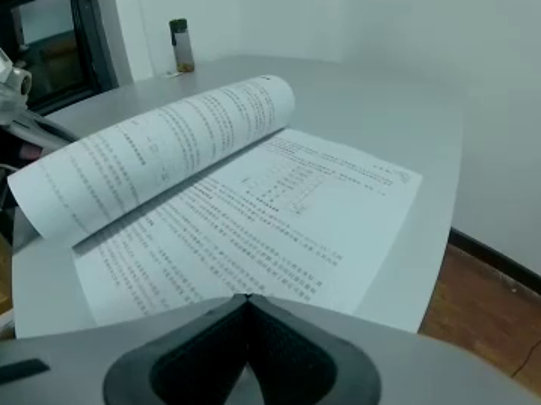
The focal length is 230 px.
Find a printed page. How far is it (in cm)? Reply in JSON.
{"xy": [77, 190], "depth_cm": 14.1}
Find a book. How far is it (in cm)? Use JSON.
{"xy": [198, 197], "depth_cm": 20.0}
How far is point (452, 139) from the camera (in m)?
0.262
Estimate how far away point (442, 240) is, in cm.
14.1
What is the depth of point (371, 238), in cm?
15.0
